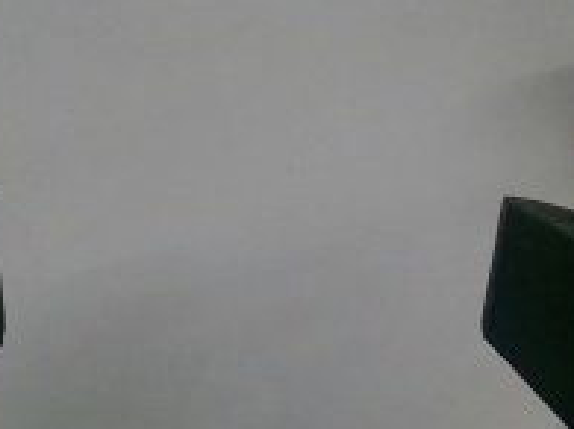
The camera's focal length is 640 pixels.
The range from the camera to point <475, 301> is 21.1 centimeters.
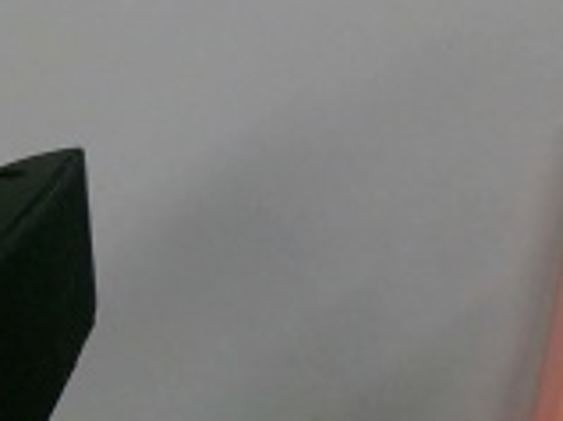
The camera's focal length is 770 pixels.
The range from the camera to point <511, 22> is 19.3 centimeters.
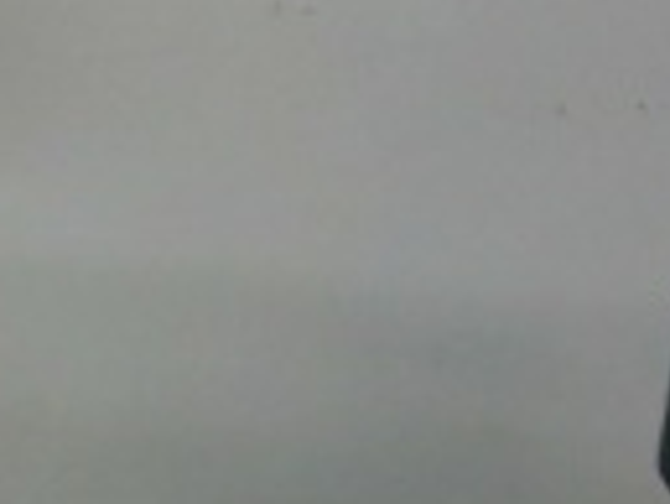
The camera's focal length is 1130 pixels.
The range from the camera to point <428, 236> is 17.9 centimeters.
